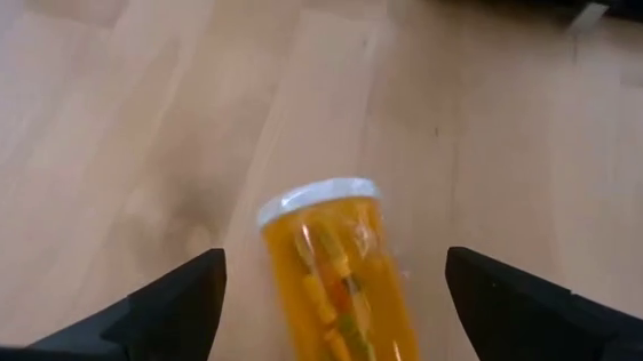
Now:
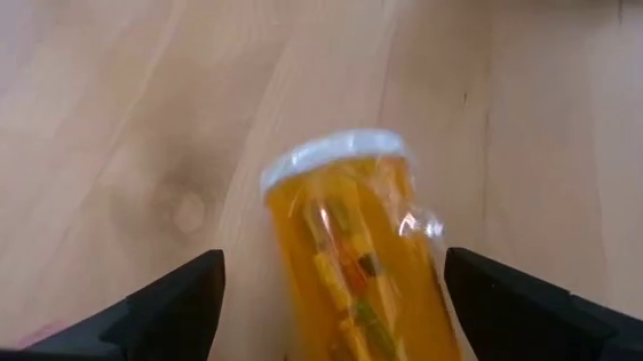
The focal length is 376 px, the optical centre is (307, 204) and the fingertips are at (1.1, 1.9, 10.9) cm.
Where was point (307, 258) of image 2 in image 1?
[297, 280]
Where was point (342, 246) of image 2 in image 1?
[326, 270]
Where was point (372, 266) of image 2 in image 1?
[349, 288]
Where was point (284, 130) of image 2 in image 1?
[277, 167]
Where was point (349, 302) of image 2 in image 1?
[333, 316]
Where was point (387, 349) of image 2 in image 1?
[364, 356]
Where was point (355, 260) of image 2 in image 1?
[338, 282]
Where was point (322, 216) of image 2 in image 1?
[308, 246]
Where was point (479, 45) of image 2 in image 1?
[450, 84]
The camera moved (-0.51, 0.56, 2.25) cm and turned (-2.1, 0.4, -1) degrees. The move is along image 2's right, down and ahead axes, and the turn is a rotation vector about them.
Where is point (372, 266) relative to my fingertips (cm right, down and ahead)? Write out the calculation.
Same point in image 1: (349, 288)
Lens distortion: small
With the camera's turn undone = (349, 288) rotated by (2.1, -0.4, 1) degrees = (345, 274)
Disparity in x = 345 - 372 = -27 px
Pixels from centre = 345 - 307 = 38 px
Depth = (focal length * move right - pixels from centre * move ahead) / disparity = (376 * (-0.51) - 38 * 2.25) / (-27) = (-191.76 - 85.5) / (-27) = -277.26 / (-27) = 10.3 cm
Right of the camera = (x - centre x) * depth / focal length = (372 - 307) * 10.3 / 376 = 1.8 cm
Down from the camera = (y - centre y) * depth / focal length = (266 - 204) * 10.3 / 376 = 1.7 cm
Offset = (right, down, depth) - fingertips = (1.8, 1.7, 10.3) - (1.1, 1.9, 10.9) = (0.7, -0.2, -0.6) cm
Would closing now pinch that exact spot? yes
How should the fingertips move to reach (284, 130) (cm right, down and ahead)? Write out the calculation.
Same point in image 1: (277, 167)
Lens distortion: small
With the camera's turn undone = (277, 167) rotated by (2.1, -0.4, 1) degrees = (275, 152)
Disparity in y = 152 - 130 = 22 px
Pixels from centre = 152 - 204 = -52 px
Depth = (focal length * move down - pixels from centre * move ahead) / disparity = (376 * 0.56 - (-52) * 2.25) / 22 = (210.56 - (-117)) / 22 = 327.56 / 22 = 14.9 cm
Right of the camera = (x - centre x) * depth / focal length = (284 - 307) * 14.9 / 376 = -0.9 cm
Down from the camera = (y - centre y) * depth / focal length = (130 - 204) * 14.9 / 376 = -2.9 cm
Offset = (right, down, depth) - fingertips = (-0.9, -2.9, 14.9) - (1.1, 1.9, 10.9) = (-2.0, -4.8, 4.0) cm
Would closing now pinch that exact spot? no
